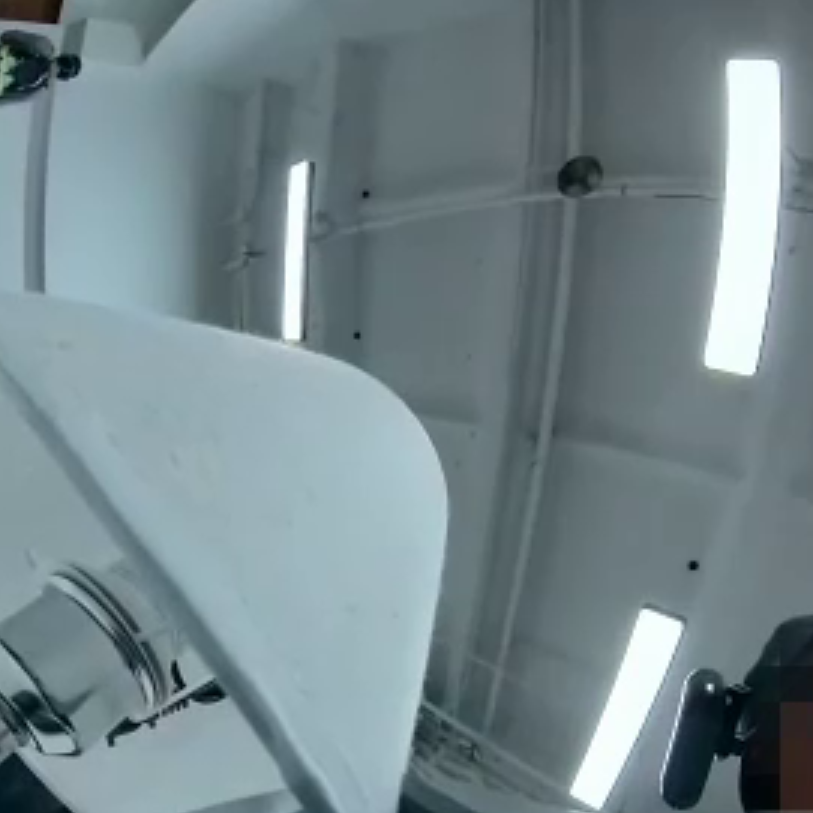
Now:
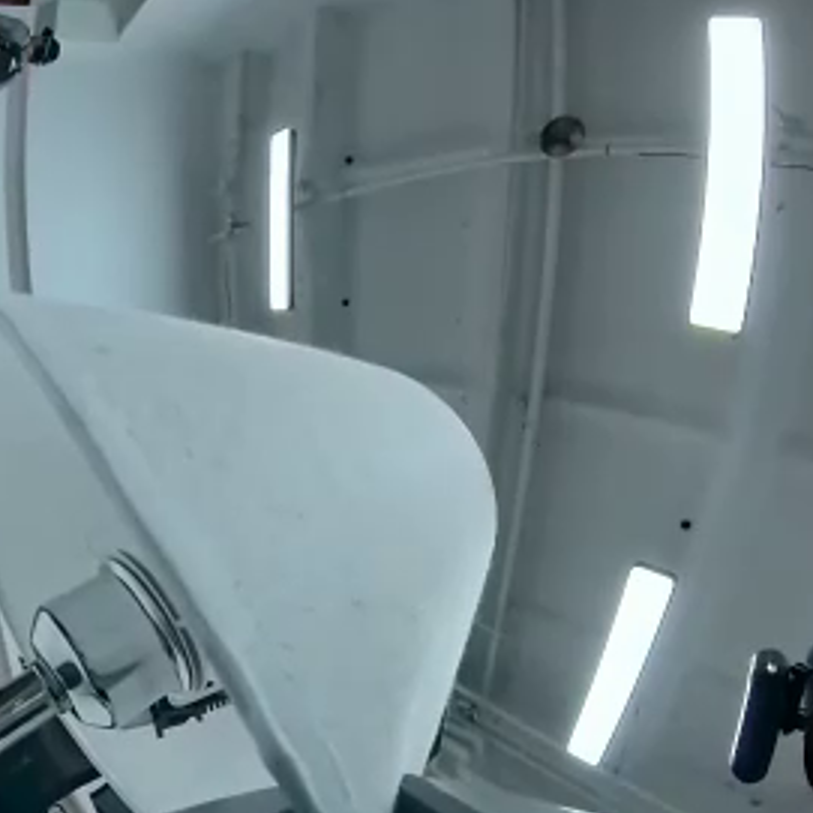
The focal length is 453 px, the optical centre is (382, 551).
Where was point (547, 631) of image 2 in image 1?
[551, 670]
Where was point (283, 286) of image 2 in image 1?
[296, 317]
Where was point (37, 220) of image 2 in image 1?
[55, 239]
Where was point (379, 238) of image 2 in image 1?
[393, 273]
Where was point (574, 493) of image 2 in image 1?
[582, 532]
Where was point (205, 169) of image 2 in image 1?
[223, 198]
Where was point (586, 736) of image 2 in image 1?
[590, 779]
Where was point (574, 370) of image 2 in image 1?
[585, 409]
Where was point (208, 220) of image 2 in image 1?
[224, 248]
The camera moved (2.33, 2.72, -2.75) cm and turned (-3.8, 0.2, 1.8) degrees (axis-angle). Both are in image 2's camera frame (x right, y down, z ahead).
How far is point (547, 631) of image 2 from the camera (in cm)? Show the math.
Same point in image 1: (551, 670)
Lens distortion: too large to triangulate
Estimated depth ≈ 300.6 cm
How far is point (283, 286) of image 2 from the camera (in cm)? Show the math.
Same point in image 1: (296, 317)
Lens distortion: too large to triangulate
Estimated depth ≈ 262.5 cm
